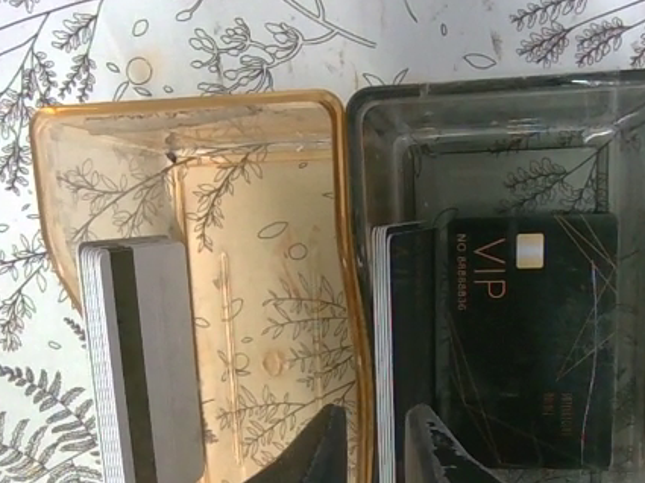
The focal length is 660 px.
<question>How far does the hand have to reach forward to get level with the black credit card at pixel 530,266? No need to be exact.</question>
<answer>About 0.07 m.</answer>
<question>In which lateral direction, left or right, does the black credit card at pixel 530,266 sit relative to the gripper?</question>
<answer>Right.</answer>
